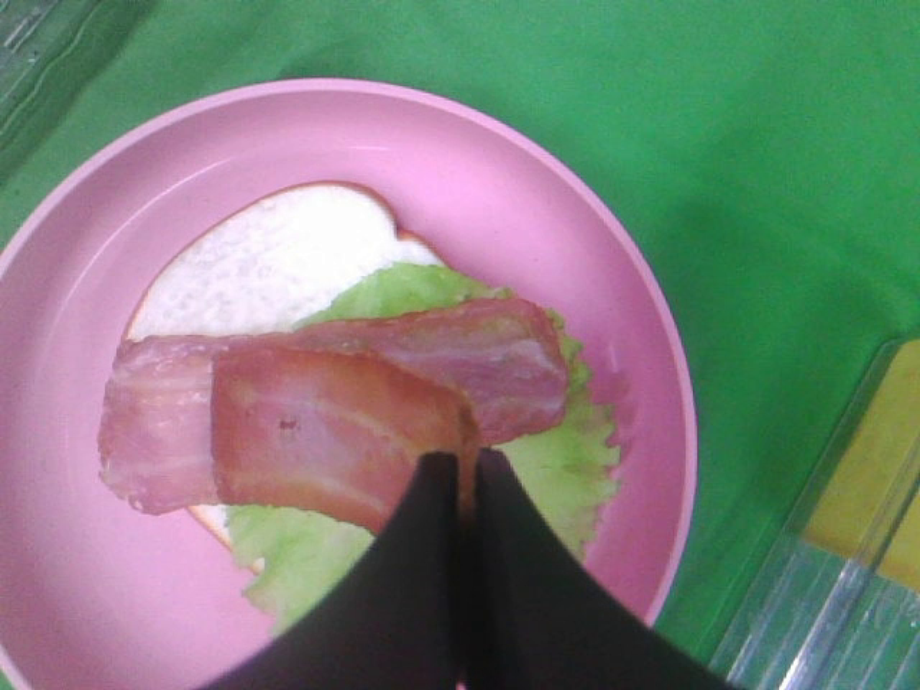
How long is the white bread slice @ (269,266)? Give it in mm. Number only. 81
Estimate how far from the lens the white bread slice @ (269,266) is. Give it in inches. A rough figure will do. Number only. 8
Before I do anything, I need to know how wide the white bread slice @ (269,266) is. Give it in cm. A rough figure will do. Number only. 4
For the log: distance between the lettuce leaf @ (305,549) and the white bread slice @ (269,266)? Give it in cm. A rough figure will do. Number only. 8
